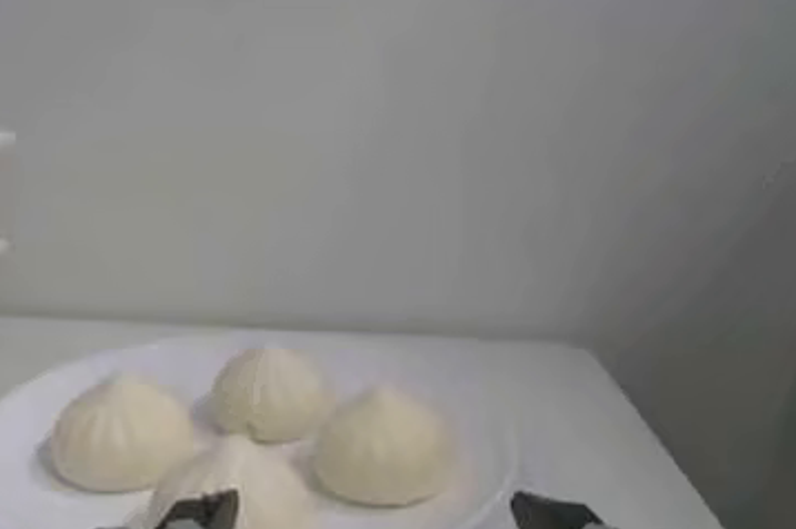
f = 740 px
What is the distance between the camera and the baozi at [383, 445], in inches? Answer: Roughly 15.1 inches.
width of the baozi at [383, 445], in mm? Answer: I'd put it at 76 millimeters.
